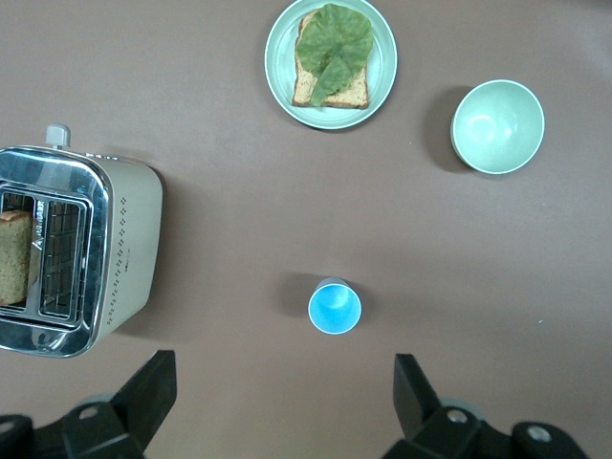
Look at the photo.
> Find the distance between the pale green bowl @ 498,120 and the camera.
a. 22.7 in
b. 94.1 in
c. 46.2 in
a
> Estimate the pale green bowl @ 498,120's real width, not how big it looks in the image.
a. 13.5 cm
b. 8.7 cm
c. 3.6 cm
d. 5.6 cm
a
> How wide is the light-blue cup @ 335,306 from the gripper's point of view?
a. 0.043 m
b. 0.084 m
b
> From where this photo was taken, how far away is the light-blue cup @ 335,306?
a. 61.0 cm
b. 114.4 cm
a
